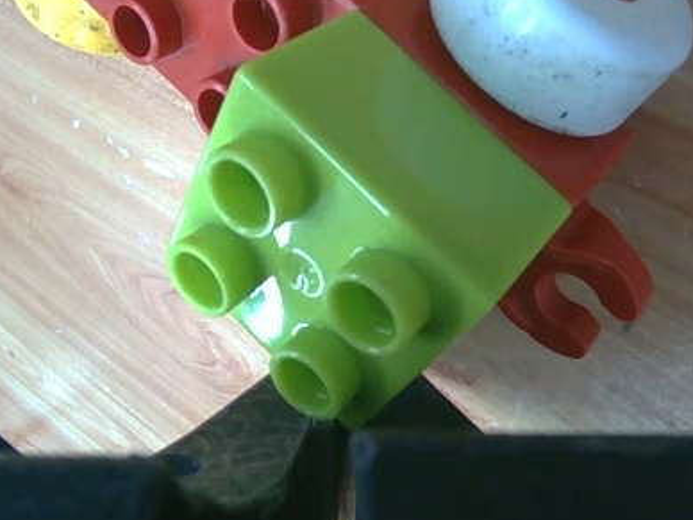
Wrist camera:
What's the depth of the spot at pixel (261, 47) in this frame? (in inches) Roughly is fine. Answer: Close to 3 in.
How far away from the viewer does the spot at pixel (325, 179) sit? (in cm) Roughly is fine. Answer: Somewhere near 7 cm.
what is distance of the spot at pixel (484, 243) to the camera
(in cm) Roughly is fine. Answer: I'd estimate 7 cm.
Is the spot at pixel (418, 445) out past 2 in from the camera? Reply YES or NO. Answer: NO
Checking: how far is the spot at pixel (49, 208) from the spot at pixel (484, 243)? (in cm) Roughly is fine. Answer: ~17 cm
